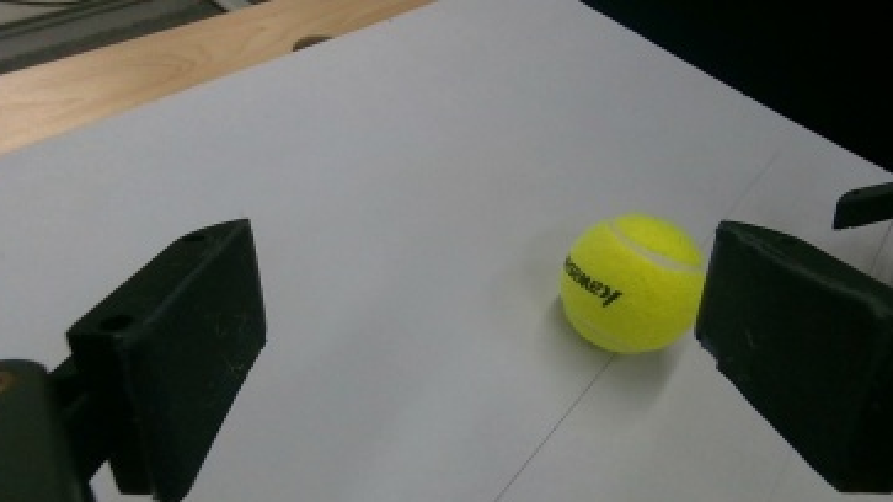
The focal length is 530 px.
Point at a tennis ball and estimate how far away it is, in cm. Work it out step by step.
Pixel: (633, 266)
Edge pixels: (616, 351), (647, 217)
Span in pixels = √((647 − 616)² + (351 − 217)²) = 138 px
Real span ≈ 6.2 cm
Depth = focal length × real span / span in pixels = 530 × 6.2 / 138 = 23.8 cm
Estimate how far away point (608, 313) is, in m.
0.233
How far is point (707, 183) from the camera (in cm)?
37.8
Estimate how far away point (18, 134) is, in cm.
31.8
